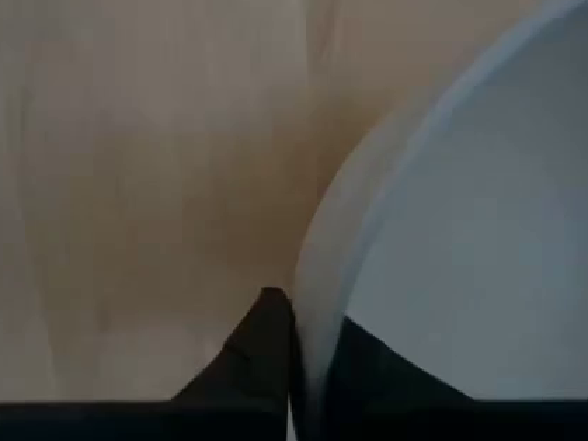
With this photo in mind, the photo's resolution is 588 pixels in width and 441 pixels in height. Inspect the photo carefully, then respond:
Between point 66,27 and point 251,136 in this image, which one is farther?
point 251,136

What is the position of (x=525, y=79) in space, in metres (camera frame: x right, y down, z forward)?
(0.054, -0.033, 0.113)

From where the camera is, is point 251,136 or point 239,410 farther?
point 251,136

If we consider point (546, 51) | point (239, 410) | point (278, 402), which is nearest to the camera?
point (239, 410)

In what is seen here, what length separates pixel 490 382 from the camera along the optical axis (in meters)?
0.143

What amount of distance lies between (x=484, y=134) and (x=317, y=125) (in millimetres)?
52

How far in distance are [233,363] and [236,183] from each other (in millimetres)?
82

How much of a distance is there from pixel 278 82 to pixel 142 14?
0.045 metres

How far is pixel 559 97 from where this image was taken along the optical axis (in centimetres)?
11.7

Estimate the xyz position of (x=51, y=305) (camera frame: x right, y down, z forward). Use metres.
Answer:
(-0.071, 0.025, 0.126)

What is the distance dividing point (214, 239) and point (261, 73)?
5.4 cm

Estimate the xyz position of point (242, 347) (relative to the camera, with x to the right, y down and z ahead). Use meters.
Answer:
(-0.009, 0.021, 0.074)

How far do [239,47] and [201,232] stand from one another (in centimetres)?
5.8

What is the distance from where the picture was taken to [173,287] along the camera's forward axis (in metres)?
0.139

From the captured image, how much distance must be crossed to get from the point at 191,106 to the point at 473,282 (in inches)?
3.85

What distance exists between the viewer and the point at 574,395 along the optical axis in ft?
0.478

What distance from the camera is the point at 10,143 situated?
0.118 metres

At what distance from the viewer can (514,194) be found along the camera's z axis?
0.129 meters

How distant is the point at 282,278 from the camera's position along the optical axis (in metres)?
0.152

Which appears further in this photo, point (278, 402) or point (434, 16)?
point (434, 16)

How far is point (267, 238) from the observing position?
5.85 inches

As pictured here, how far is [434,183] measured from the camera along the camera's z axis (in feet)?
0.394

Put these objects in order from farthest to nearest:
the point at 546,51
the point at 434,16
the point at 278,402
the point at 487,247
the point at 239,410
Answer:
the point at 434,16 > the point at 487,247 > the point at 546,51 > the point at 278,402 > the point at 239,410
